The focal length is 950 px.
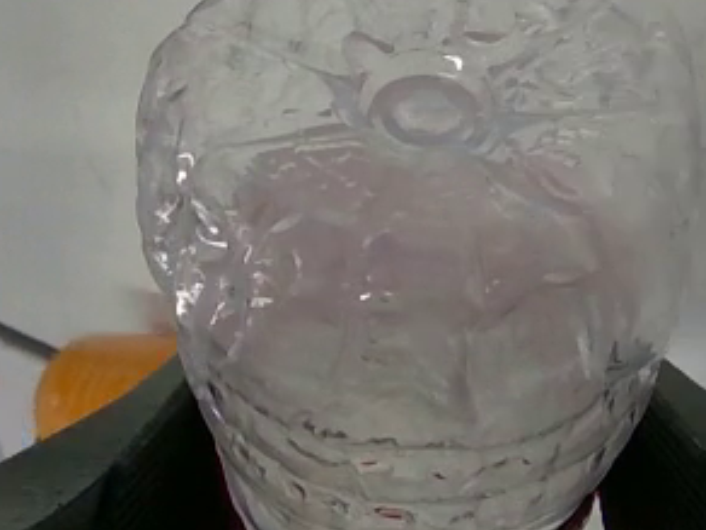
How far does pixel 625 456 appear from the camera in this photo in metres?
0.121

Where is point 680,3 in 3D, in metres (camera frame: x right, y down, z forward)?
(0.068, -0.054, 0.189)

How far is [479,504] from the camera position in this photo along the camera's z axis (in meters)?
0.099

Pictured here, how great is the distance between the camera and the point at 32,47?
43.8cm

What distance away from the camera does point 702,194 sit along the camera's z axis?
20.5 cm

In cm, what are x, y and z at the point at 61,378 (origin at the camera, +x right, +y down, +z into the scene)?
(-12.5, 4.8, 42.3)

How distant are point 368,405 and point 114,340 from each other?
35.7 cm

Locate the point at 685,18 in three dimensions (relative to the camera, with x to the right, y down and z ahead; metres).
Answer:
(0.069, -0.051, 0.190)

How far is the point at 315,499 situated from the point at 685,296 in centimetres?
14.5

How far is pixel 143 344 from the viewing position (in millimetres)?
413

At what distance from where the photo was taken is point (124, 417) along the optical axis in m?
0.106

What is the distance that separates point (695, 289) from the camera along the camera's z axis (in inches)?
8.53

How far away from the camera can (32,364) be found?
0.625 metres

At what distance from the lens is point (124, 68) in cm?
38.2
